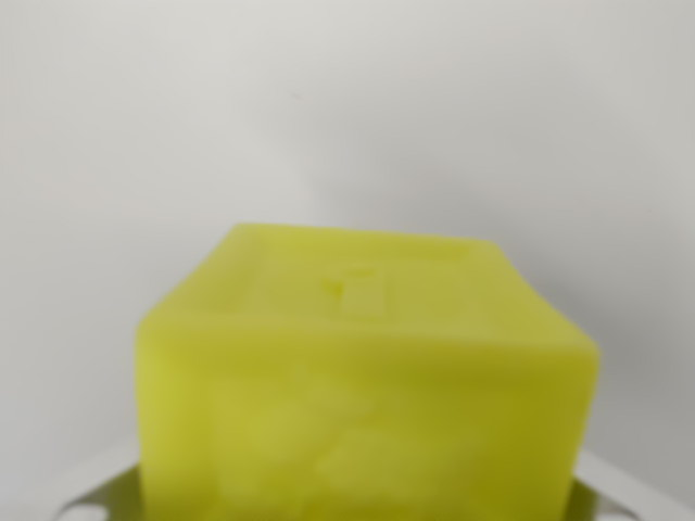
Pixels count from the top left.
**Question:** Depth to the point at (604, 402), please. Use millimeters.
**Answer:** 230 millimeters

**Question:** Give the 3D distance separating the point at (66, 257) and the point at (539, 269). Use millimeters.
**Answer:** 182 millimeters

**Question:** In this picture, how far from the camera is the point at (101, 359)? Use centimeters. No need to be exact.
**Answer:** 22 centimeters

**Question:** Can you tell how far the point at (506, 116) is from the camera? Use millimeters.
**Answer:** 198 millimeters

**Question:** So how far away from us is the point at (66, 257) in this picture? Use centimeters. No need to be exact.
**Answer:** 21 centimeters

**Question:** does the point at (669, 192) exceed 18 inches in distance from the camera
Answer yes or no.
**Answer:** No

